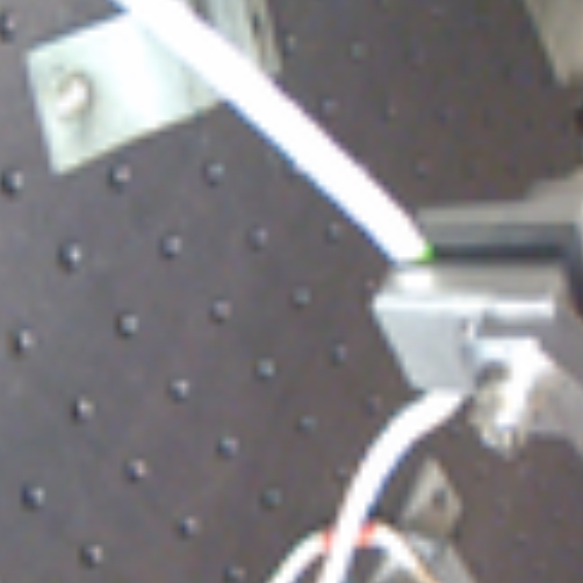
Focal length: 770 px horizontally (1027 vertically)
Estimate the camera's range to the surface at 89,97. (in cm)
22.9 cm.
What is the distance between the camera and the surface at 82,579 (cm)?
23.3 cm.
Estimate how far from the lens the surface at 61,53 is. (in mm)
222 mm.
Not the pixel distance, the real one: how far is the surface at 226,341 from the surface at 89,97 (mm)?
80 mm.
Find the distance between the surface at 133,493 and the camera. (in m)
0.244 m.
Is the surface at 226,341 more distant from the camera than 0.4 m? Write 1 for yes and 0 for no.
0
